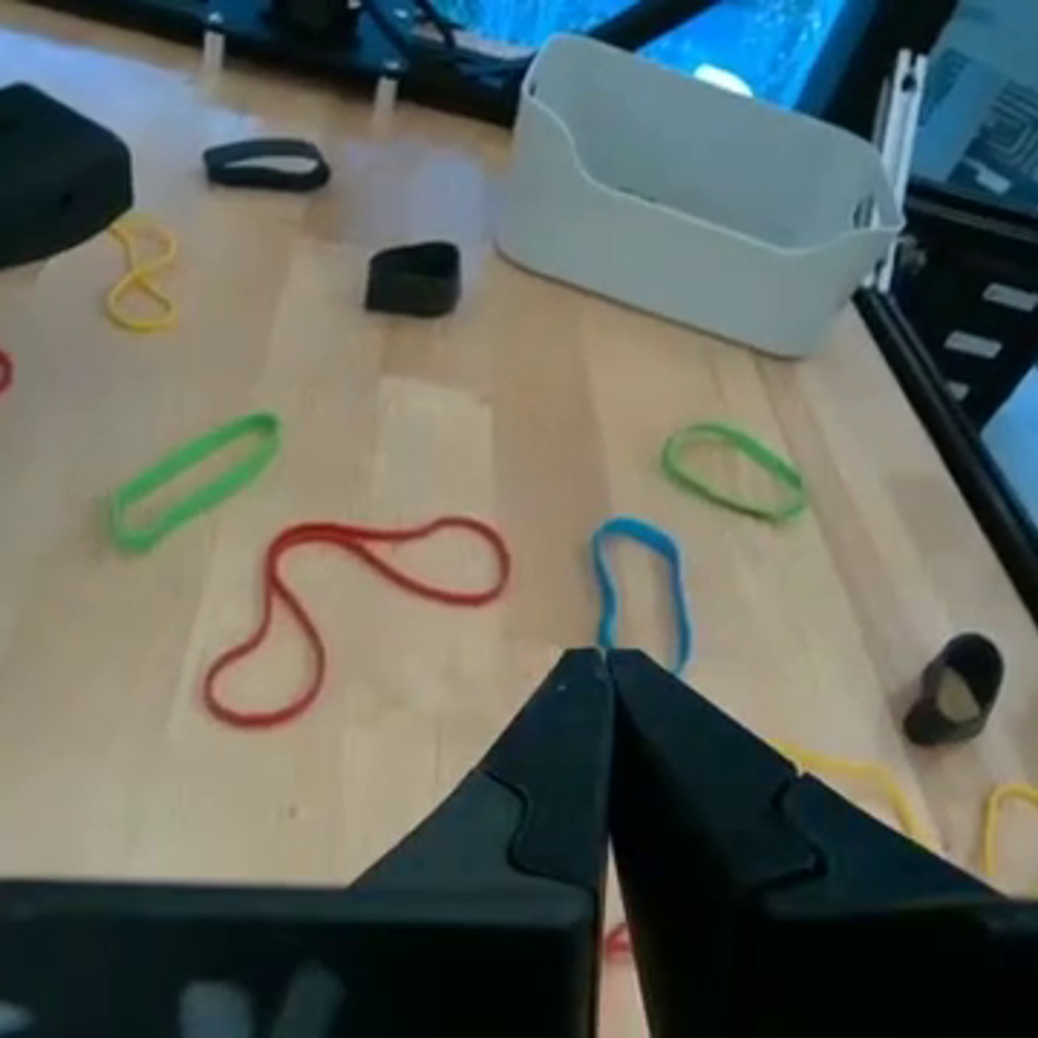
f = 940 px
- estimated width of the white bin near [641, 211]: 18 centimeters
